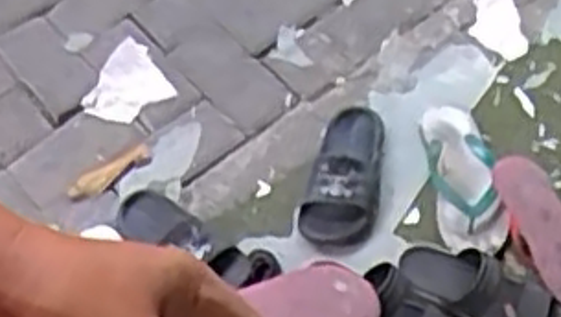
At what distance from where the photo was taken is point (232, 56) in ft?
5.979

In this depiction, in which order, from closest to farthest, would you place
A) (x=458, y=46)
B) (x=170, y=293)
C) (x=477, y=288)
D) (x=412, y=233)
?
(x=170, y=293)
(x=477, y=288)
(x=412, y=233)
(x=458, y=46)

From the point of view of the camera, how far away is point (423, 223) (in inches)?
61.26

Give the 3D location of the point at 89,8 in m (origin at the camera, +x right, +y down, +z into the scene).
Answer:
(-0.352, -0.276, 1.896)

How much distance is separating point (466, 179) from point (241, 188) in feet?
1.109

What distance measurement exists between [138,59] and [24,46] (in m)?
0.217

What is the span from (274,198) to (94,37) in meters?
0.507

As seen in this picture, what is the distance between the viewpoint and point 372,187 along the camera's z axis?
1541mm

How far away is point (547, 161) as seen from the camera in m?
1.580

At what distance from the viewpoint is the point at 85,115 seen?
1710 mm

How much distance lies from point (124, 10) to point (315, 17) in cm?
35.0

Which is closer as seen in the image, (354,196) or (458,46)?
(354,196)

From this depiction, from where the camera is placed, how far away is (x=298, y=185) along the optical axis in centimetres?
156.6

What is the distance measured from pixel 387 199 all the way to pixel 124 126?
1.511 feet

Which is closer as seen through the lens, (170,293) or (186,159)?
(170,293)

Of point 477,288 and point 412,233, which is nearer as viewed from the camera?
point 477,288

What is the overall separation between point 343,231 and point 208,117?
0.349 meters

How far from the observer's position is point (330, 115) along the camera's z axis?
1.670 m

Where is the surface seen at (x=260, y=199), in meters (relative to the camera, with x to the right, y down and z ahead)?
(-0.031, 0.063, 1.592)

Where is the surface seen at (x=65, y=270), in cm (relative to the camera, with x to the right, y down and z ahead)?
(-9.3, 4.8, 44.8)

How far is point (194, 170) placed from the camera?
165.2 cm

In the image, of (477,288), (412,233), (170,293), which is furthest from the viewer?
(412,233)

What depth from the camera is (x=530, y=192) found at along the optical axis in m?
1.508
